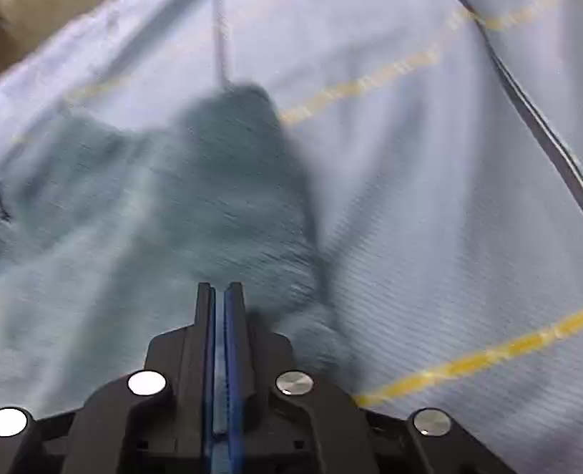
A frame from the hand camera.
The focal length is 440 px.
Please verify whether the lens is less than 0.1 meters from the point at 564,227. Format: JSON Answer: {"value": false}
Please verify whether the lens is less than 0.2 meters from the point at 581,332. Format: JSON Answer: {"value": true}
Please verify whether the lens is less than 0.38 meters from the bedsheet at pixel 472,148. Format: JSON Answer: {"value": true}
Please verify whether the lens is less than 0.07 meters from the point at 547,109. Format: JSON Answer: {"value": false}
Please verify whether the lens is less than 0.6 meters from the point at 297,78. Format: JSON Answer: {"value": true}
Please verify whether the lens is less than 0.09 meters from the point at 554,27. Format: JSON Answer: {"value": false}
